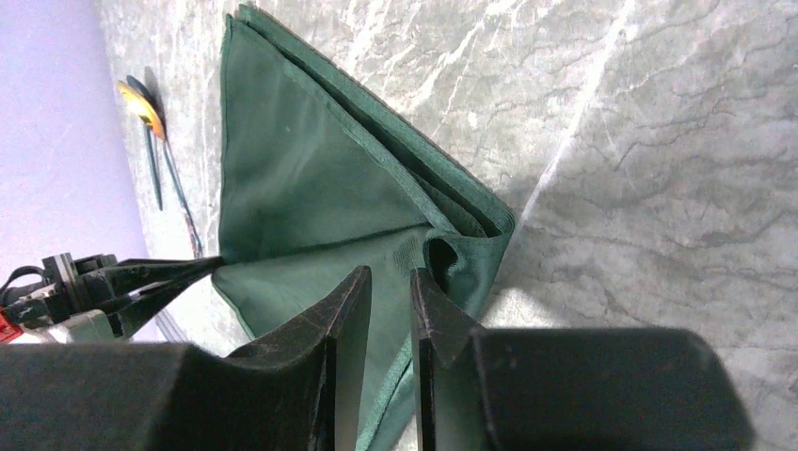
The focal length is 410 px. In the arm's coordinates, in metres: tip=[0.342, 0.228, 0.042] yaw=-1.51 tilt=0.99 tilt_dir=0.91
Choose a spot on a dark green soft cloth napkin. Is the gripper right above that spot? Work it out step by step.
Dark green soft cloth napkin: at (347, 196)
Spot straight below the gripper: (439, 258)
Offset right in the image ≈ -0.063 m
Offset up in the image ≈ 0.015 m
Image right, in the arm's axes = (cos(yaw), sin(yaw)) = (cos(-1.51), sin(-1.51)) = (0.061, -0.998)
Image up, in the arm's axes = (-sin(yaw), cos(yaw)) = (0.998, 0.061)
Move = offset right · image right + offset up · image up = -0.063 · (0.061, -0.998) + 0.015 · (0.998, 0.061) = (0.011, 0.064) m
Goal = tip + move = (0.342, 0.228) + (0.011, 0.064) = (0.353, 0.292) m
Length of the move = √(0.011² + 0.064²) = 0.065 m
Lined up (within 0.02 m)? 0.065 ≥ 0.02, so no
